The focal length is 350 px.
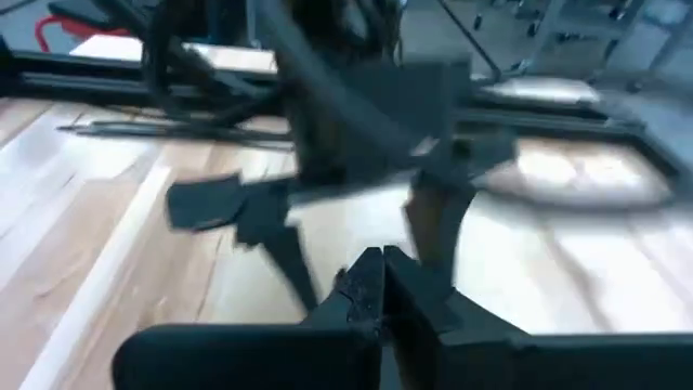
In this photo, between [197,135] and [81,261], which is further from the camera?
[197,135]

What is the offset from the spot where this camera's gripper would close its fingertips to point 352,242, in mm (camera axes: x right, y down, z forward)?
(-7, 17, 168)

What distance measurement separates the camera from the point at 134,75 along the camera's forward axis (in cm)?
39.8

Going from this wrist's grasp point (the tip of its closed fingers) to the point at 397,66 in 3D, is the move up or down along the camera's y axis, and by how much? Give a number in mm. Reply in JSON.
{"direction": "up", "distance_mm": 65}

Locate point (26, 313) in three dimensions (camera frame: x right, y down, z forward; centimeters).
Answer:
(-19.3, 7.0, 20.8)

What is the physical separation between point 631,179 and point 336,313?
1.495ft

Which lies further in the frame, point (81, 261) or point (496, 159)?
point (81, 261)

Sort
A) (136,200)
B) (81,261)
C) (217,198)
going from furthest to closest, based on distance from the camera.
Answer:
(136,200), (81,261), (217,198)

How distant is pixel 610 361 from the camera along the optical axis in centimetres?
3.6

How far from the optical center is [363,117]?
0.135 meters

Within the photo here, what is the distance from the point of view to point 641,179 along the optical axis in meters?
0.390

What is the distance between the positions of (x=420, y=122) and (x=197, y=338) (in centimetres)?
11.9

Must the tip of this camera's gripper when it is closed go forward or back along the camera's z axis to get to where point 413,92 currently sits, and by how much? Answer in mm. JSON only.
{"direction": "forward", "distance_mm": 23}

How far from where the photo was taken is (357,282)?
0.078 meters

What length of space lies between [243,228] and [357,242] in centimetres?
13.6

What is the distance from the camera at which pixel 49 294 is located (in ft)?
0.718

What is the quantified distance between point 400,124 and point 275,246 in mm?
79

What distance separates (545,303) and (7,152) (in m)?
0.467

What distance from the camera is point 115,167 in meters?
0.310

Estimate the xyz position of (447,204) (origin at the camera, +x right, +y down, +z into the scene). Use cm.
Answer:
(5.2, 0.4, 18.2)

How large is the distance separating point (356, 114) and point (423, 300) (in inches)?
3.33

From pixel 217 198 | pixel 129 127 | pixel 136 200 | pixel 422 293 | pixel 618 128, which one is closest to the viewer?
pixel 422 293

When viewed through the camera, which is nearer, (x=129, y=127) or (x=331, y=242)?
(x=331, y=242)

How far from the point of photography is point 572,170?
1.261ft

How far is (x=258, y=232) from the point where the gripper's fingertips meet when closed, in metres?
0.070

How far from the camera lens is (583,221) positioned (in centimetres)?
32.6

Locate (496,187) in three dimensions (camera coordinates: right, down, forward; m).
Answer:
(0.147, -0.009, 0.348)
